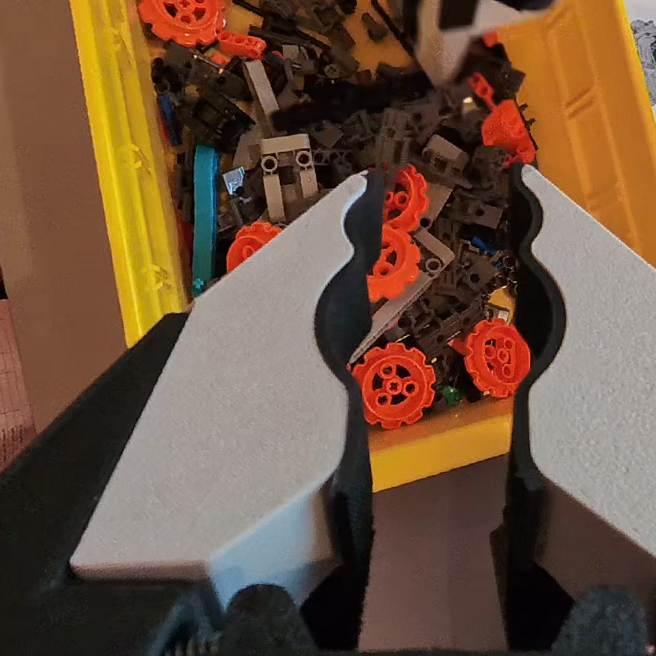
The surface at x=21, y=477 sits 3.2 inches from the camera.
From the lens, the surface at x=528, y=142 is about 13.0 inches away.
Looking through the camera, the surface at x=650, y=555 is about 2.5 inches away.
